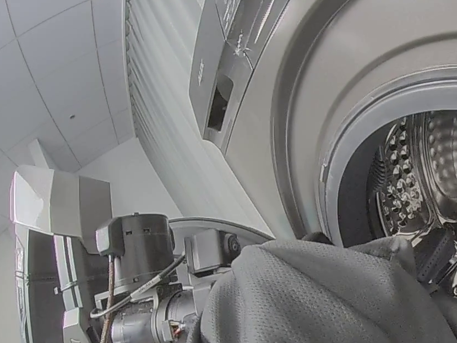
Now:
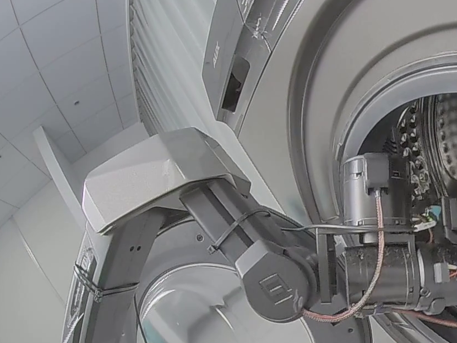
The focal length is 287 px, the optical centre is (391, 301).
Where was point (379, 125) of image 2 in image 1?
[364, 144]
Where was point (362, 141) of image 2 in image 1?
[347, 161]
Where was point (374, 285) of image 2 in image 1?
moved
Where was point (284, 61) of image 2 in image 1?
[267, 78]
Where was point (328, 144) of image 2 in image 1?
[313, 164]
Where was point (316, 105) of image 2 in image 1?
[300, 124]
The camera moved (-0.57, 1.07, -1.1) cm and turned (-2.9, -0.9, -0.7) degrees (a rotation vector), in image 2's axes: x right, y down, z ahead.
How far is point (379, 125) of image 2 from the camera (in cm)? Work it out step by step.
Match in image 1: (364, 144)
Lens distortion: too large to triangulate
Estimated depth: about 20.2 cm
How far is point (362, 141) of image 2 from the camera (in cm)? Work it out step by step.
Match in image 1: (347, 161)
Lens distortion: too large to triangulate
Estimated depth: about 22.1 cm
